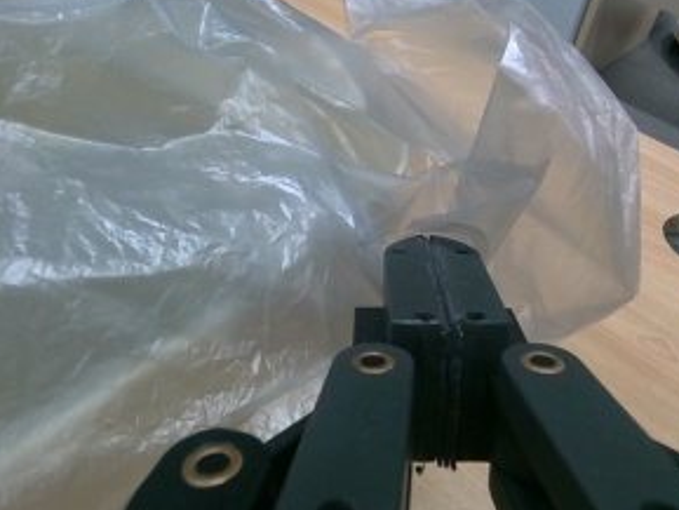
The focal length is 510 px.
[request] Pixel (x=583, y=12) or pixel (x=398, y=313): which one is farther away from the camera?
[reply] pixel (x=583, y=12)
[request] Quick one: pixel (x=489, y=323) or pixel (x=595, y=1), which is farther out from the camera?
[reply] pixel (x=595, y=1)
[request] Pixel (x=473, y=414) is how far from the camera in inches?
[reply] 3.1 inches
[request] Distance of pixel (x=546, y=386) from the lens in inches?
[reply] 2.5 inches
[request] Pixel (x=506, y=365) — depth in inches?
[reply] 2.7 inches
